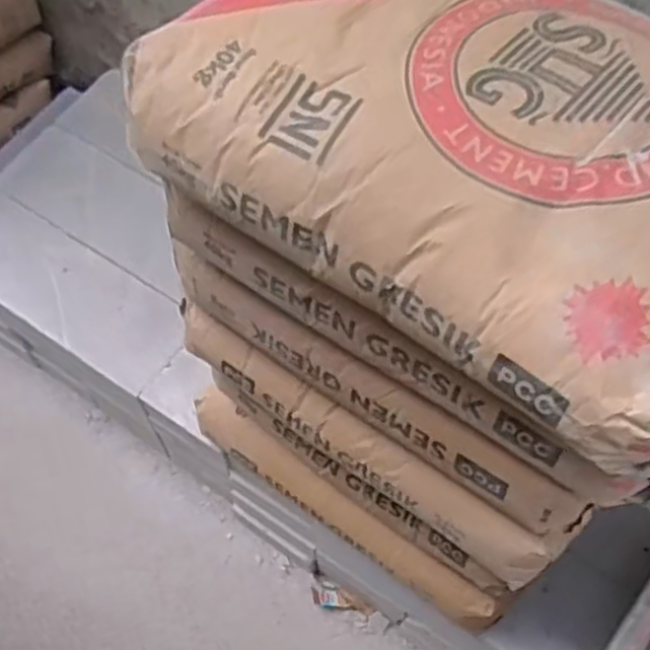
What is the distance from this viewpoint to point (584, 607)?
116.4 cm

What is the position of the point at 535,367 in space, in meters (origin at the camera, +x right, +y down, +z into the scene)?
(0.151, 0.036, 0.568)

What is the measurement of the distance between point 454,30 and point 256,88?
0.167 m

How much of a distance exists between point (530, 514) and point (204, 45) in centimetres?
53.6

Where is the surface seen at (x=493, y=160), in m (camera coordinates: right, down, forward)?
(0.123, -0.114, 0.606)

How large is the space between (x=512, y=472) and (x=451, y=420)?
78mm

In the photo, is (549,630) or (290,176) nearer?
(290,176)

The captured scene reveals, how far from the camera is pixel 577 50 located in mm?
663

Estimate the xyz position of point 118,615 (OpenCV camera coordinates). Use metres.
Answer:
(-0.400, 0.563, 1.389)

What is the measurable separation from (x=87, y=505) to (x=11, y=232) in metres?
0.569

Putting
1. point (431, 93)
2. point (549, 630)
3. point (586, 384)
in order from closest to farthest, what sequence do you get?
1. point (586, 384)
2. point (431, 93)
3. point (549, 630)

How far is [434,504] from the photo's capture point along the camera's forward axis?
88.5 cm

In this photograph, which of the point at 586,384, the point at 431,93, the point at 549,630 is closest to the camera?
the point at 586,384

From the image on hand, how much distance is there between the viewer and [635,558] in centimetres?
114.6

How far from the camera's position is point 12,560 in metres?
1.455

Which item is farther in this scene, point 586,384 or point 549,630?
point 549,630

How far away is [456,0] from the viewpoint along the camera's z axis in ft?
2.355

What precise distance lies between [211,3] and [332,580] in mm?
1044

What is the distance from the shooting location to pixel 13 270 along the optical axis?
1.527 metres

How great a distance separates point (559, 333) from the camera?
0.561m

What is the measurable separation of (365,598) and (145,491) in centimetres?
50.7

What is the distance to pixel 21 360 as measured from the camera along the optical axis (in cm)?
171.0
